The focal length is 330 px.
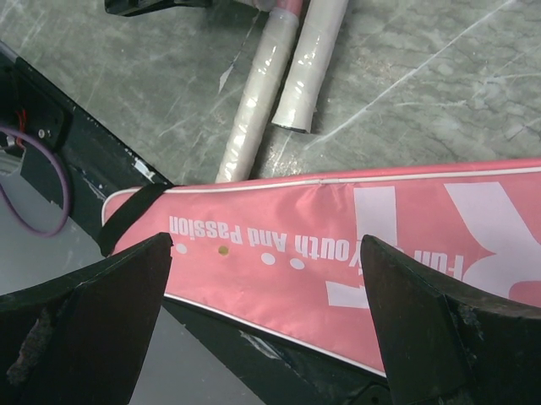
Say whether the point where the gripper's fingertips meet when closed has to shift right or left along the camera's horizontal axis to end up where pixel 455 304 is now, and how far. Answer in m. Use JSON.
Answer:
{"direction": "right", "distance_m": 0.045}

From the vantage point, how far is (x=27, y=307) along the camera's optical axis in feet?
0.227

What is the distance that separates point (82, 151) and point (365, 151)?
315 millimetres

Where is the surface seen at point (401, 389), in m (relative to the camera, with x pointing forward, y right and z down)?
(0.101, 0.038, 0.058)

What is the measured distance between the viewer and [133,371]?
0.111 meters

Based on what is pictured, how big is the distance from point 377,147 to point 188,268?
0.189 meters

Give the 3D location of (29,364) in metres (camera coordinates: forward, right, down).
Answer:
(0.066, -0.050, 0.033)

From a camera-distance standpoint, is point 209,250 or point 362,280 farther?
point 209,250

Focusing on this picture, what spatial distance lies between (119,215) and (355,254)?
0.683 feet

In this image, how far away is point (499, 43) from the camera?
215 mm

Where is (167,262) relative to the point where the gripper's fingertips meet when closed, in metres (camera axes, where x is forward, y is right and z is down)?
(-0.004, -0.043, 0.009)

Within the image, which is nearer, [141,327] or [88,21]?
[141,327]

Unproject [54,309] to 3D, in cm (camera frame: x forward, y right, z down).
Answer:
(7.3, -4.9, 2.4)

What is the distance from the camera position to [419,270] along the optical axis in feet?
0.325

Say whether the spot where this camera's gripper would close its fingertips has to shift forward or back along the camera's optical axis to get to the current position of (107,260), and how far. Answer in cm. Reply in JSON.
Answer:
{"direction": "back", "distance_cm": 3.9}

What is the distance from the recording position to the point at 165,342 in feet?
1.177

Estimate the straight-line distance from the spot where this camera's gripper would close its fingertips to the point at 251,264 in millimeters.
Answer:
130

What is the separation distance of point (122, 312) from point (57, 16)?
0.410 meters

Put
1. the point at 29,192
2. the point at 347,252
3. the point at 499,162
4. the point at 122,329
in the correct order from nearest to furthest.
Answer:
1. the point at 122,329
2. the point at 499,162
3. the point at 347,252
4. the point at 29,192

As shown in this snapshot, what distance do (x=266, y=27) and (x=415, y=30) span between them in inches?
4.29

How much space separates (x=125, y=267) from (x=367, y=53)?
0.739ft

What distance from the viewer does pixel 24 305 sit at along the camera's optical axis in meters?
0.072

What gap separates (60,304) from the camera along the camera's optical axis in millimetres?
76

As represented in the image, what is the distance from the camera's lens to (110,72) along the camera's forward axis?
348mm

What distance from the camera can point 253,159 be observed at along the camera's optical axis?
28.1cm

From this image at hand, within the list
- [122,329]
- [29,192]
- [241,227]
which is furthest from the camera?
[29,192]

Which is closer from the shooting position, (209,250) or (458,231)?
(458,231)
